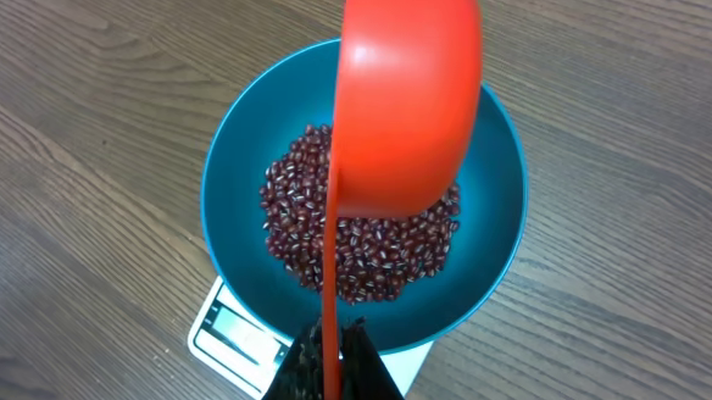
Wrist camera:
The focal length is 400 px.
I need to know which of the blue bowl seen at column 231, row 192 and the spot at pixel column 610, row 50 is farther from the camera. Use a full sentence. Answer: Comparing the spot at pixel column 610, row 50 and the blue bowl seen at column 231, row 192, the more distant object is the spot at pixel column 610, row 50.
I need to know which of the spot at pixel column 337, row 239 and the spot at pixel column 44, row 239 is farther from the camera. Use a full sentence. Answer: Comparing the spot at pixel column 44, row 239 and the spot at pixel column 337, row 239, the more distant object is the spot at pixel column 44, row 239.
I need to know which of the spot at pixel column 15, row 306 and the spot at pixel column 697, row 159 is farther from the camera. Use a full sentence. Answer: Comparing the spot at pixel column 697, row 159 and the spot at pixel column 15, row 306, the more distant object is the spot at pixel column 15, row 306.
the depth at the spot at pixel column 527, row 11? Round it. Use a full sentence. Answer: From where the picture was taken, the spot at pixel column 527, row 11 is about 13 inches away.
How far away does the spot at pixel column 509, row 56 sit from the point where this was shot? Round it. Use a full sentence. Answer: The spot at pixel column 509, row 56 sits 12 inches from the camera.
